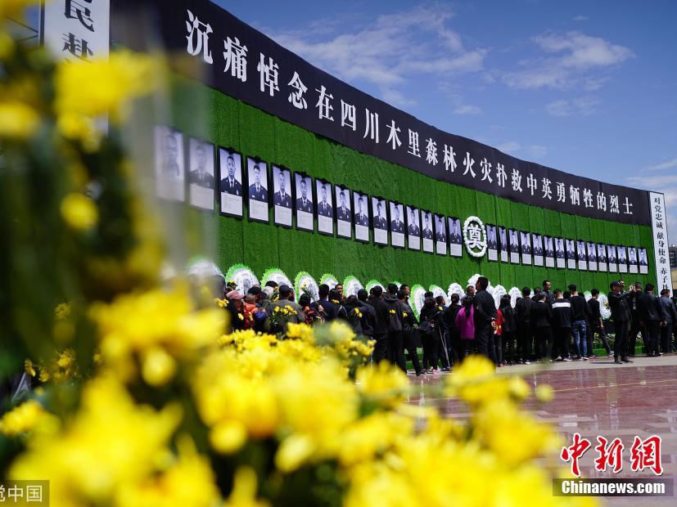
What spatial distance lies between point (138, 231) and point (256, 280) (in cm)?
774

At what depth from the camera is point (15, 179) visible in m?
0.40

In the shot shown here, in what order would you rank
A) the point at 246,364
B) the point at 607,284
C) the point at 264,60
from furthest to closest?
the point at 607,284 → the point at 264,60 → the point at 246,364

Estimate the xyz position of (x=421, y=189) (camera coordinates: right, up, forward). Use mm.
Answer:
(1581, 1218, 12428)

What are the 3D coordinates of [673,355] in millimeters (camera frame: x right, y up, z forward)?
(5598, -1705, 11078)

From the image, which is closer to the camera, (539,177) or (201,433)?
(201,433)

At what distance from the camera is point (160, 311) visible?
385mm

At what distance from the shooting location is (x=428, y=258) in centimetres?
1229

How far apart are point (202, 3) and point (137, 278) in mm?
7934

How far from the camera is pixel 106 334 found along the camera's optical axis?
0.41 m

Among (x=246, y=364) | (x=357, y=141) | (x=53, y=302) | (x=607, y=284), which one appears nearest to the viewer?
(x=53, y=302)

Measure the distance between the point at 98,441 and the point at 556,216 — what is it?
1745 centimetres

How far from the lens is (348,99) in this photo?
10.6 meters

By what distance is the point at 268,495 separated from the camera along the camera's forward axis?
438 mm

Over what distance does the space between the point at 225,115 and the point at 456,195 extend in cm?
679

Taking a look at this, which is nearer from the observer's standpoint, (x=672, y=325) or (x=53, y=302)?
(x=53, y=302)

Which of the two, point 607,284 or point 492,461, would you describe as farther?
point 607,284

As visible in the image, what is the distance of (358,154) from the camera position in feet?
35.2

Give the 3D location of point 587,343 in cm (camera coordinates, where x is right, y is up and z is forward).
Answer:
(423, -154, 1122)

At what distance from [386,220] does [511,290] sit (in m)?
4.64

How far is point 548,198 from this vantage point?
54.5 ft

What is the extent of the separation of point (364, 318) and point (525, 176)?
971 cm

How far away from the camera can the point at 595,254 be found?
58.7 feet
